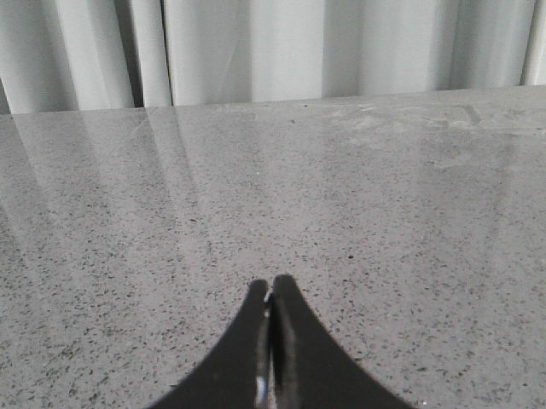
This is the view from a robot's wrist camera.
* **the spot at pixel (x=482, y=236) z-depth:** 28.3cm.
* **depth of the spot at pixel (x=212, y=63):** 63.1cm.
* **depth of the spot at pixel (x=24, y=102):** 65.8cm.
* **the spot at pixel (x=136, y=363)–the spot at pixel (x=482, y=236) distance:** 22.7cm.
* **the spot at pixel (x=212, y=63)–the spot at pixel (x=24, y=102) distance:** 30.2cm.
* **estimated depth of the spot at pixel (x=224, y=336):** 8.3cm.
